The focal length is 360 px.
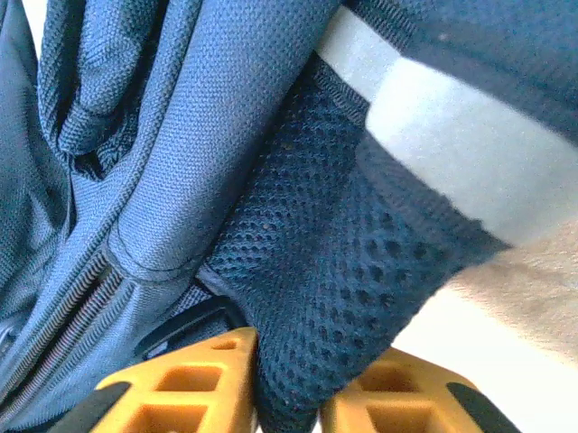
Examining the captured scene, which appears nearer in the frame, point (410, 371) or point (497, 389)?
point (410, 371)

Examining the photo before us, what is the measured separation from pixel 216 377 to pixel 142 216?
4.7cm

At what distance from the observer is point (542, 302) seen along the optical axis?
3.47 inches

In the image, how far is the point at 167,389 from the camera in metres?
0.065

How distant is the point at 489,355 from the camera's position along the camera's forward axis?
0.098 meters

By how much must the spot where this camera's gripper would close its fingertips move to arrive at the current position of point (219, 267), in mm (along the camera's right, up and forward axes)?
(-21, 18, 11)

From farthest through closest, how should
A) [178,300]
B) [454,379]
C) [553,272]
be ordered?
1. [178,300]
2. [553,272]
3. [454,379]

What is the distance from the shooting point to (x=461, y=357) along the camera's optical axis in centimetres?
10.3

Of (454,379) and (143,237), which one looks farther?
(143,237)

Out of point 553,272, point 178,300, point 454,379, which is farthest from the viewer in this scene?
point 178,300

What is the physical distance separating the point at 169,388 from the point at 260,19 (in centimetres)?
7.1

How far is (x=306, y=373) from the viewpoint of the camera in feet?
0.197

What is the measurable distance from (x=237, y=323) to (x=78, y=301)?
0.052 m

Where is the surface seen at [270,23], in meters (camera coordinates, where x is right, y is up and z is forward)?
(-0.003, 0.036, 0.067)

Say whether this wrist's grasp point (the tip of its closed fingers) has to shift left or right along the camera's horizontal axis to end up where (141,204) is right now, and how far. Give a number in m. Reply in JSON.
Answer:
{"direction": "left", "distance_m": 0.039}

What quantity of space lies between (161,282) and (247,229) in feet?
0.098

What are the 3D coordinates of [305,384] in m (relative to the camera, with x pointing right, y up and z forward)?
(0.003, -0.029, 0.060)

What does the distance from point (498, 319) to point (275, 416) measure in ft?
0.219

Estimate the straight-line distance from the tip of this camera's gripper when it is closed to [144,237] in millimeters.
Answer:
48

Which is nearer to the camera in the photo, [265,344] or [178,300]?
[265,344]

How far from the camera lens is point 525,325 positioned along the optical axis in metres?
0.091

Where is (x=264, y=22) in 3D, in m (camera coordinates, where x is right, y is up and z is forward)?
(-0.004, 0.036, 0.067)

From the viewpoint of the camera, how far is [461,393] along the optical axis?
6.0 centimetres

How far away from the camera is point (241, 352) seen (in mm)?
75

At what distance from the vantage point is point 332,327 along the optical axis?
0.188 ft
